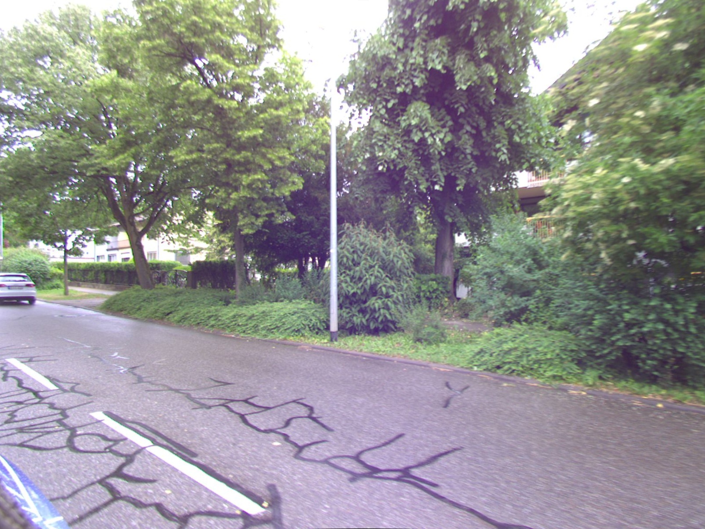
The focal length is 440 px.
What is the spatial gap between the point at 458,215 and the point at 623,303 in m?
7.72

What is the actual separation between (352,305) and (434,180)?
13.2ft

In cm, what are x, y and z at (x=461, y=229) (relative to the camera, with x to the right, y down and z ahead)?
(368, -116, 1471)

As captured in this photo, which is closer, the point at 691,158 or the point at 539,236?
the point at 691,158

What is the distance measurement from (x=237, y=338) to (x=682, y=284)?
29.7ft

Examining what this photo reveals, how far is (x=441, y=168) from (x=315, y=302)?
211 inches

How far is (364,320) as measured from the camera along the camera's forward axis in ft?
33.9

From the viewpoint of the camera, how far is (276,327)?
10.7m

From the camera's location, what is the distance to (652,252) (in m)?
6.01

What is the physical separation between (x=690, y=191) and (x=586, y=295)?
6.44 ft

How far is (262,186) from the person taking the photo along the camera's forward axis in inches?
451

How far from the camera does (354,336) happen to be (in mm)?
10646

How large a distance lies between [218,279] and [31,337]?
1135cm

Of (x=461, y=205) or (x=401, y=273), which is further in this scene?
(x=461, y=205)

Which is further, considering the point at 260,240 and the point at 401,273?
the point at 260,240

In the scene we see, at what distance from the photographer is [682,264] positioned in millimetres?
5656

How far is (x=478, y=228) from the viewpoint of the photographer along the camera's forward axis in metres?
14.8

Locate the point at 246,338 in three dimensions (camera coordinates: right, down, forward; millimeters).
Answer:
(-2650, 1805, 11102)

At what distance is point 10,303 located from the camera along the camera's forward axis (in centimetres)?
1919

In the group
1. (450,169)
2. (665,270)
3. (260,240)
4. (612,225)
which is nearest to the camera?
(665,270)

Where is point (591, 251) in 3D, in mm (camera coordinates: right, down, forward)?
(3537, -180, 6376)

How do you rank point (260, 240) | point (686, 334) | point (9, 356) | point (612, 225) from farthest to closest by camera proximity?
point (260, 240) → point (9, 356) → point (612, 225) → point (686, 334)

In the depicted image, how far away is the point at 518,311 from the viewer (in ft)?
24.7
